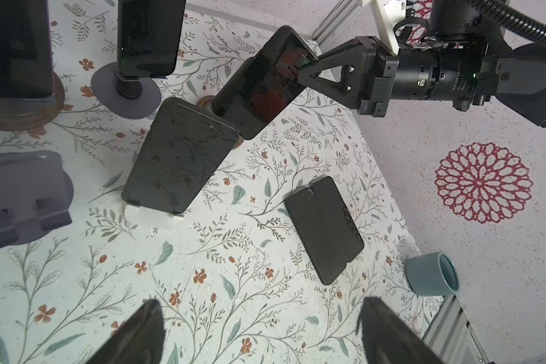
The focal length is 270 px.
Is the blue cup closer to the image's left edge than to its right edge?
no

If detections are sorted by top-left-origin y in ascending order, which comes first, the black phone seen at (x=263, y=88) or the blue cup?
the black phone

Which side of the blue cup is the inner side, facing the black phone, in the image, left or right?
left

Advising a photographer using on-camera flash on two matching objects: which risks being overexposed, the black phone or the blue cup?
the black phone

